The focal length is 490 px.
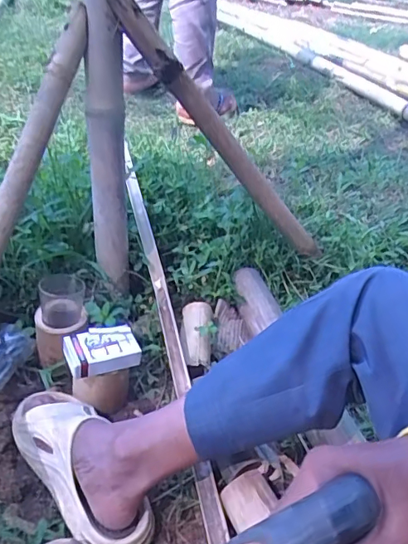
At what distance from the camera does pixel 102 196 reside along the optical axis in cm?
81.8

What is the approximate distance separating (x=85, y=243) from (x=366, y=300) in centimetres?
58.7

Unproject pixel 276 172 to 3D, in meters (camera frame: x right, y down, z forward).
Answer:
(0.201, -0.275, 1.342)

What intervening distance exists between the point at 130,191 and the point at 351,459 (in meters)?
0.80

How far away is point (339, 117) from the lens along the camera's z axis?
171.0 centimetres

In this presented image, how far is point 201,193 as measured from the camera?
1.10 m

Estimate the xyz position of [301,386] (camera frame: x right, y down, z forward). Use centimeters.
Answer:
(10.8, 12.7, 53.1)

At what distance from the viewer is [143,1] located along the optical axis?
1490 mm

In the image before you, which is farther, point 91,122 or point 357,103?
point 357,103

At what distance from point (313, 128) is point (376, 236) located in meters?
0.65

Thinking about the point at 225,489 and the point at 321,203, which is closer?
the point at 225,489

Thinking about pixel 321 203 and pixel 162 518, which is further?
pixel 321 203

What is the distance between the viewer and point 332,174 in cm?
134.2

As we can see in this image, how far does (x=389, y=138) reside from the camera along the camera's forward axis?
163.3cm

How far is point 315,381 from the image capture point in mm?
525

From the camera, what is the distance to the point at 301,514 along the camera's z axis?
274 mm

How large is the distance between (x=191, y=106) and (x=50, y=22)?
189.1cm

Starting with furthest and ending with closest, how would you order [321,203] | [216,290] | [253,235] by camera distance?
[321,203] > [253,235] > [216,290]

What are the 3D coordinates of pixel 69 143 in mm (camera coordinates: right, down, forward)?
(-334, -322, 1254)

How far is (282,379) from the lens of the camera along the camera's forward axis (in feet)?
1.78

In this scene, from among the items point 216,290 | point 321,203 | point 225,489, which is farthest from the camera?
point 321,203

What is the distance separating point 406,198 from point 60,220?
2.921 feet

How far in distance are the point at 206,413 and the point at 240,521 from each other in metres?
0.15
